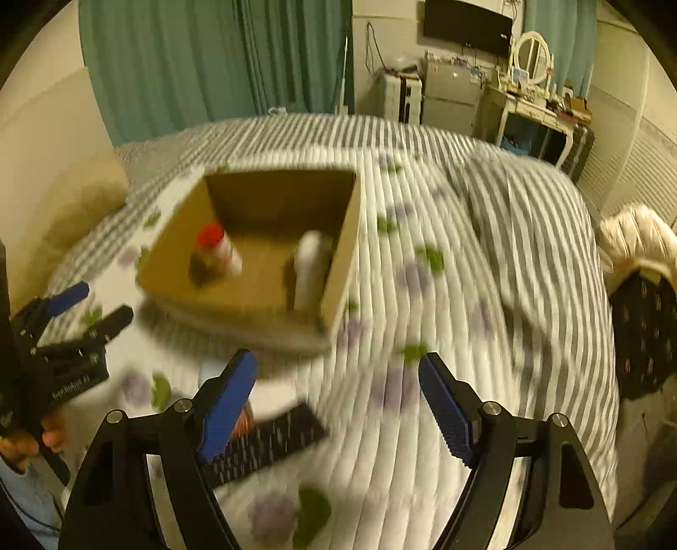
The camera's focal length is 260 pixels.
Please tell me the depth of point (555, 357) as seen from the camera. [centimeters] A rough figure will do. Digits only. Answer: 15
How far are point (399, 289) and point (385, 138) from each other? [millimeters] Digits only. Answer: 399
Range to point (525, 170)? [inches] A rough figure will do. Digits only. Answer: 11
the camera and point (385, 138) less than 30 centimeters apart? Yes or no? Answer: no
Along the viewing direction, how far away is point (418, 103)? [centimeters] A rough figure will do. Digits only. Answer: 147
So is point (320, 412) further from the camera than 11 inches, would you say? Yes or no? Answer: no
